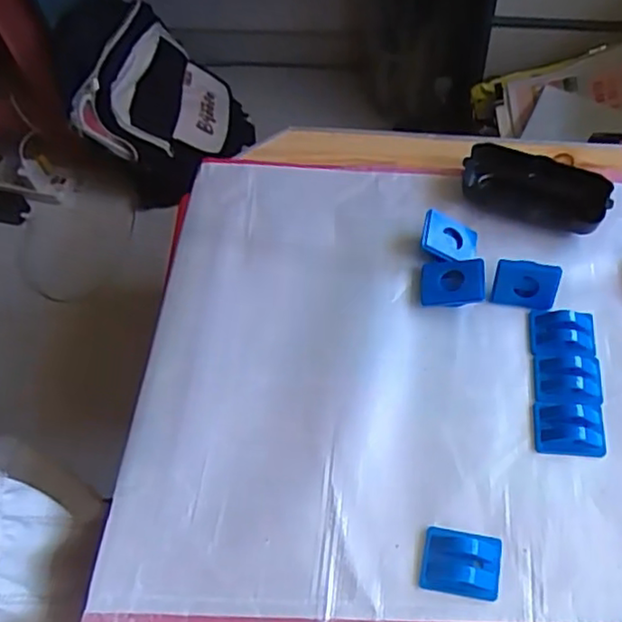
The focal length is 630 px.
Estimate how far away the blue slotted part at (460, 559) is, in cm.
35.7
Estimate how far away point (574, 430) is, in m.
0.390
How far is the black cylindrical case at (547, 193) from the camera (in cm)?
48.1
